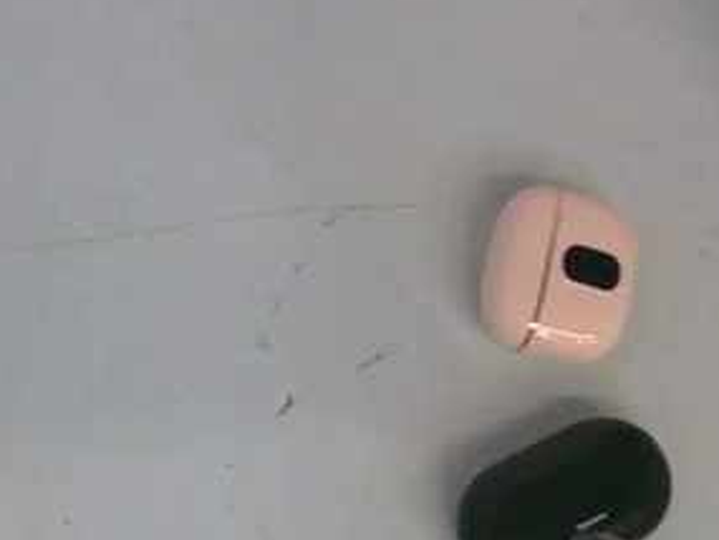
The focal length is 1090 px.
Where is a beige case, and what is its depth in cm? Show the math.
Position in the image: (556, 299)
Edges: (545, 354), (574, 192)
Size in the image = sqrt((574 - 545)**2 + (354 - 192)**2) = 165 px
Real size ~ 5.1 cm
Depth = focal length * real size / size in the image = 1090 * 5.1 / 165 = 33.7 cm
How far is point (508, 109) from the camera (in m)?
0.359
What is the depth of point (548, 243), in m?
0.325
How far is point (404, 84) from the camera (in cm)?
35.7
